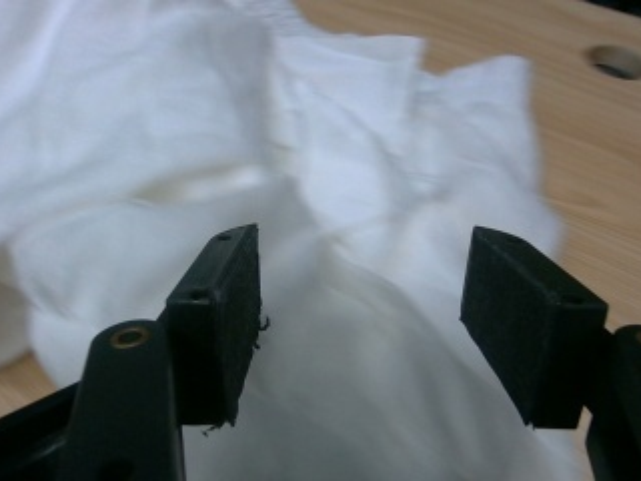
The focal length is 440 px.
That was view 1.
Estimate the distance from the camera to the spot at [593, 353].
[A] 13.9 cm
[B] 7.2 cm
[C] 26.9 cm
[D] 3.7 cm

[B] 7.2 cm

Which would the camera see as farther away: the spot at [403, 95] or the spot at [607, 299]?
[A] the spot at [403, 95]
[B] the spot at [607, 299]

[A] the spot at [403, 95]

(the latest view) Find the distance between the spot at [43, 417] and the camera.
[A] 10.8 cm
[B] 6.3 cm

[B] 6.3 cm

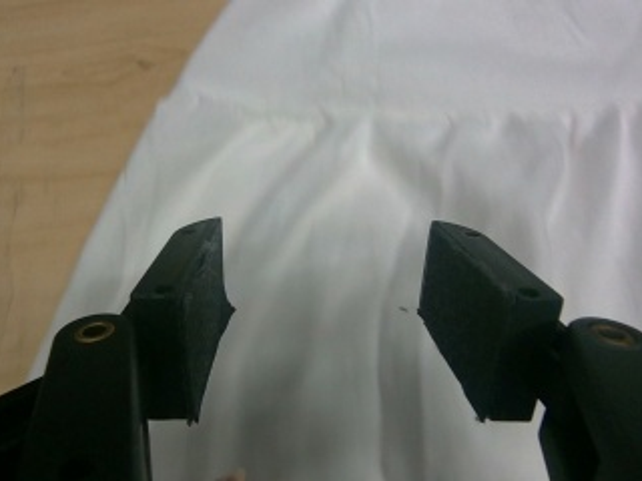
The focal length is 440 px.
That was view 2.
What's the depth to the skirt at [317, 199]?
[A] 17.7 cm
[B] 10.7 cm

[A] 17.7 cm

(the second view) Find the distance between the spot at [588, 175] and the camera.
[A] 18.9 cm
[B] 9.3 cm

[A] 18.9 cm

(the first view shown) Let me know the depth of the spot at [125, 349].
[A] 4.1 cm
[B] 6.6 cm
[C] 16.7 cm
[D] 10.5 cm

[B] 6.6 cm

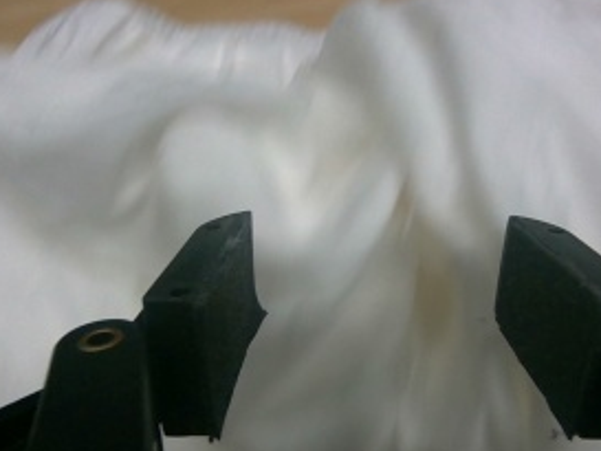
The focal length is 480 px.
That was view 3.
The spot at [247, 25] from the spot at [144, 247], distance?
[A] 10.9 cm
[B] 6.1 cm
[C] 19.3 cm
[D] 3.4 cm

[C] 19.3 cm

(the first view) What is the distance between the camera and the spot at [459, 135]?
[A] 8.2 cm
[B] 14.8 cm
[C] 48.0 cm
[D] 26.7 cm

[D] 26.7 cm

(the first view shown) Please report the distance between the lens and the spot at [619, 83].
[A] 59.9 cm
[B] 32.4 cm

[B] 32.4 cm

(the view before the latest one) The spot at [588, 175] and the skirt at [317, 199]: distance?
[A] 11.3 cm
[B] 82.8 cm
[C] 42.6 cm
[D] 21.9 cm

[A] 11.3 cm

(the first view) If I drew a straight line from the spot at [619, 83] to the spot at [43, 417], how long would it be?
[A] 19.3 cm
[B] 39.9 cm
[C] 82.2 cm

[B] 39.9 cm

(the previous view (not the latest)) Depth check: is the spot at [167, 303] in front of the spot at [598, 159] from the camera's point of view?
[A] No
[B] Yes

[B] Yes

